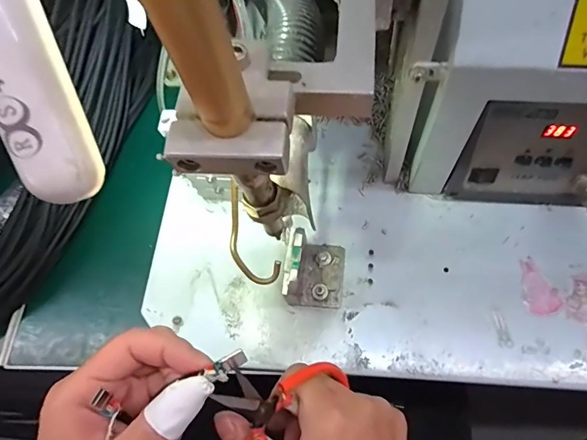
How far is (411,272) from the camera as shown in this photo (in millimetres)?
322

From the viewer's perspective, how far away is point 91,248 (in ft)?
1.228

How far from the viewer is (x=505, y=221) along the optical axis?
0.329m

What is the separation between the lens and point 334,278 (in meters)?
0.325

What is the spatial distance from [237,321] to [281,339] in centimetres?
3.7

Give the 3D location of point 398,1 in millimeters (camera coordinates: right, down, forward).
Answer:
(51, -105, 194)

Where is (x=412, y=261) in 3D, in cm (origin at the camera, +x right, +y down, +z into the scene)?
(9.6, 3.3, 32.5)

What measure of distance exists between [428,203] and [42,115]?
28.6 centimetres

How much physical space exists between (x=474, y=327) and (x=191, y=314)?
0.217 metres

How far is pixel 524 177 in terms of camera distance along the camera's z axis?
0.310 meters

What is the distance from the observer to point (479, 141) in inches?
11.45

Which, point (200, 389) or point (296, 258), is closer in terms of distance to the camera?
point (200, 389)

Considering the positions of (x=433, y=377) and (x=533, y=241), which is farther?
(x=533, y=241)

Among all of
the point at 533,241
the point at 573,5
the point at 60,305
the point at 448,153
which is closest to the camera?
the point at 573,5

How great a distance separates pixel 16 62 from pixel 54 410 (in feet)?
0.497

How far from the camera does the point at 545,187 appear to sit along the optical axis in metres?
0.315

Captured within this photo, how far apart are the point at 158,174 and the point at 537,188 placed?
0.322m

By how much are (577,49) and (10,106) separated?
9.62 inches

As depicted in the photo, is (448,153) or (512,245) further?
(512,245)

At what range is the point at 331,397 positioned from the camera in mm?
227

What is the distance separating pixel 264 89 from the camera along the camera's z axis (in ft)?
0.490

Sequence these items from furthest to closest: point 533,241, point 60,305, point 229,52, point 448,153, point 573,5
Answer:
1. point 60,305
2. point 533,241
3. point 448,153
4. point 573,5
5. point 229,52

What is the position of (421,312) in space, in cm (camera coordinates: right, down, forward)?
(9.9, 7.2, 30.9)
